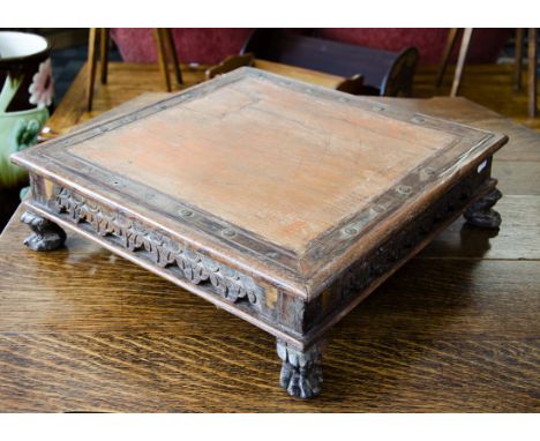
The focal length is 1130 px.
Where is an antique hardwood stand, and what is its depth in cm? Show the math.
Location: (264, 200)
Opposite edges: (32, 193), (493, 203)
Apparent size = sqrt((493 - 32)**2 + (203 - 193)**2) = 461 px
True size ~ 57.6 cm
Distance from the camera = focal length * true size / apparent size = 1130 * 57.6 / 461 = 141.2 cm
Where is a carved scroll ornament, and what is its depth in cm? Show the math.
Location: (158, 247)
Opposite edges: (54, 196), (260, 298)
Apparent size = sqrt((260 - 54)**2 + (298 - 196)**2) = 230 px
True size ~ 27.9 cm
Distance from the camera = focal length * true size / apparent size = 1130 * 27.9 / 230 = 137.1 cm
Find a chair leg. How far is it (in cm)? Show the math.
Location: (91, 67)
Opposite edges: (89, 111), (92, 28)
Apparent size = sqrt((92 - 89)**2 + (111 - 28)**2) = 83 px
True size ~ 15.1 cm
Distance from the camera = focal length * true size / apparent size = 1130 * 15.1 / 83 = 205.6 cm
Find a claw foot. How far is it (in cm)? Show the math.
Location: (300, 370)
Opposite edges: (283, 341), (309, 397)
Apparent size = sqrt((309 - 283)**2 + (397 - 341)**2) = 62 px
True size ~ 7.3 cm
Distance from the camera = focal length * true size / apparent size = 1130 * 7.3 / 62 = 133.0 cm
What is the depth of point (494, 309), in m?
1.453
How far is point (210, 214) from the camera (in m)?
1.352
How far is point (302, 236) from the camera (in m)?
1.314
